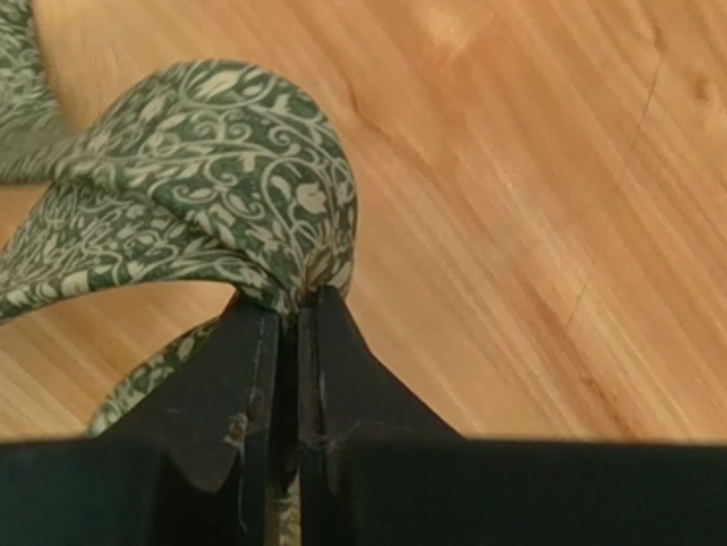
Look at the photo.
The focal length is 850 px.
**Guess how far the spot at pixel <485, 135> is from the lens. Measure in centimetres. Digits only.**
32.3

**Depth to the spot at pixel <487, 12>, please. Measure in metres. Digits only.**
0.314

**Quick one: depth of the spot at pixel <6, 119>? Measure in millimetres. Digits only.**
256

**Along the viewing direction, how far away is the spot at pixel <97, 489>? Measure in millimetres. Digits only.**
34

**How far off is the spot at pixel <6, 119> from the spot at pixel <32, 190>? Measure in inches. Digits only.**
1.0

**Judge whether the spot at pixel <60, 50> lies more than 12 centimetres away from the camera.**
yes

